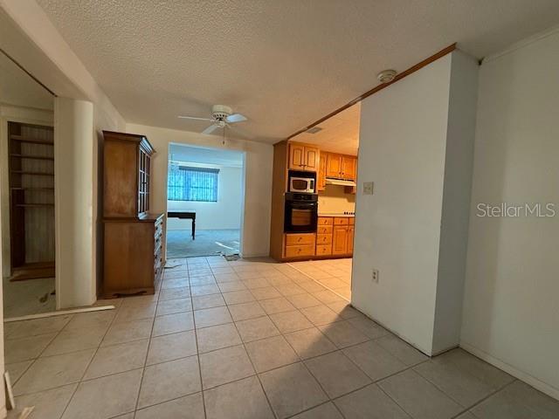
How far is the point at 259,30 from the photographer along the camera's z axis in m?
1.52

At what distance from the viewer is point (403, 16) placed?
1.36 metres

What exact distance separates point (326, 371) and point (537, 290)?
1463mm

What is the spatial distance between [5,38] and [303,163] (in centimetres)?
361

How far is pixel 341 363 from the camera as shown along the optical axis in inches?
63.9

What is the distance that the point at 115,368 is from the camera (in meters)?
1.50

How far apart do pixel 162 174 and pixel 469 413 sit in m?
4.35

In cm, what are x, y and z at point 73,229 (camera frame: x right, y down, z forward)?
(-199, 19, 222)

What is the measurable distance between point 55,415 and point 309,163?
13.5 ft

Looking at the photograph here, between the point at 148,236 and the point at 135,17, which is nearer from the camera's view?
the point at 135,17

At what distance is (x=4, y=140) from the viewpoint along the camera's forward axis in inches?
118

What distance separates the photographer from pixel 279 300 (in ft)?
8.49

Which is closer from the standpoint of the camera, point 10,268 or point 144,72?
point 144,72

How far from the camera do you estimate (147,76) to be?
84.9 inches

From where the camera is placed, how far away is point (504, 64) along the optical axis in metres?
1.64

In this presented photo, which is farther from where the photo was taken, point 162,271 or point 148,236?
point 162,271

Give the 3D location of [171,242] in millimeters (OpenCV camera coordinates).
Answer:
(-2689, 817, 5730)

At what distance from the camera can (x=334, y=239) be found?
4.62 meters

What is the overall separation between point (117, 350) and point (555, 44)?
3.54m

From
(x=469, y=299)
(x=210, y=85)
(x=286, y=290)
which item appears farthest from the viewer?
(x=286, y=290)

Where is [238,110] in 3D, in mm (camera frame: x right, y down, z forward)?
(-513, -1253, 2904)

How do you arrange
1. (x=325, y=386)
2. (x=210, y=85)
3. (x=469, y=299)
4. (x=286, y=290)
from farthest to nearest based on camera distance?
(x=286, y=290)
(x=210, y=85)
(x=469, y=299)
(x=325, y=386)

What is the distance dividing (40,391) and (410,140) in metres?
2.98
